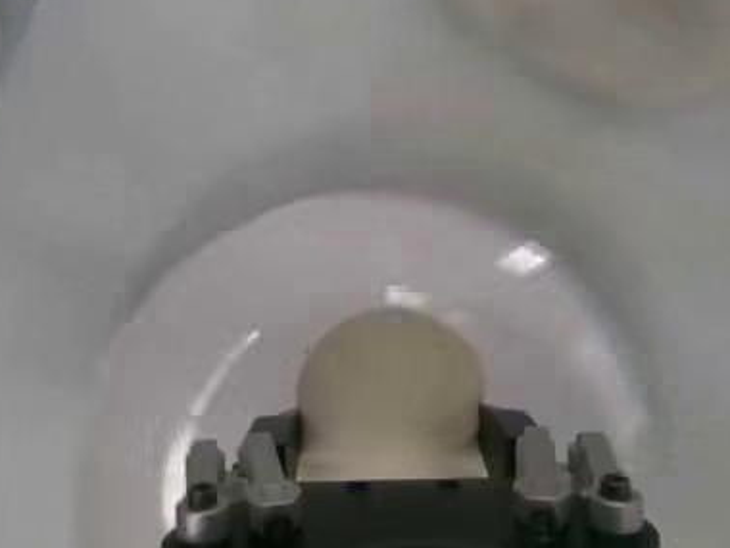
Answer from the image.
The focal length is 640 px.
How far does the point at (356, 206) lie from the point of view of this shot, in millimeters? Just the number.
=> 339
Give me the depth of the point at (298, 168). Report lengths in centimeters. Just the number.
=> 36.3
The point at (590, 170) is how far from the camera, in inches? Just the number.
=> 15.1
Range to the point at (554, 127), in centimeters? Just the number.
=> 38.1
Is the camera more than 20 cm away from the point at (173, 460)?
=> yep
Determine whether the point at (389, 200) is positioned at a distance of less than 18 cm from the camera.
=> nope
